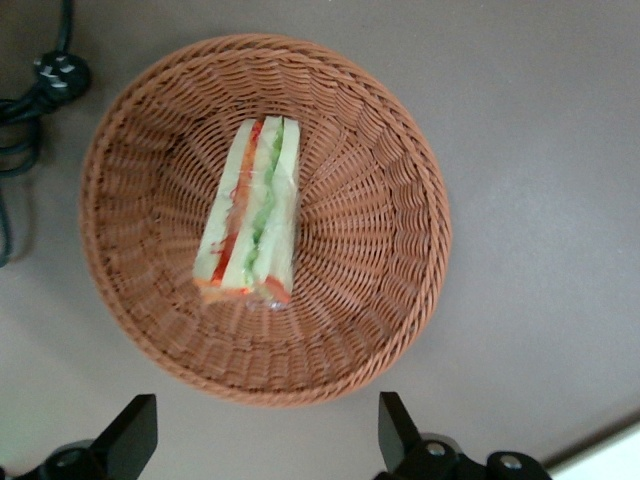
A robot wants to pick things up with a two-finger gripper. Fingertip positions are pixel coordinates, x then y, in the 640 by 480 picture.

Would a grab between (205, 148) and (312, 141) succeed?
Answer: No

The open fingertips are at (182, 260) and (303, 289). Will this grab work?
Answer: Yes

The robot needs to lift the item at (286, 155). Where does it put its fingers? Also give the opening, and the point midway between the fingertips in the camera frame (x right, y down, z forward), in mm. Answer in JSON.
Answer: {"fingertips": [[181, 246], [304, 245]], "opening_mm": 81, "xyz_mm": [-52, 1, 248]}

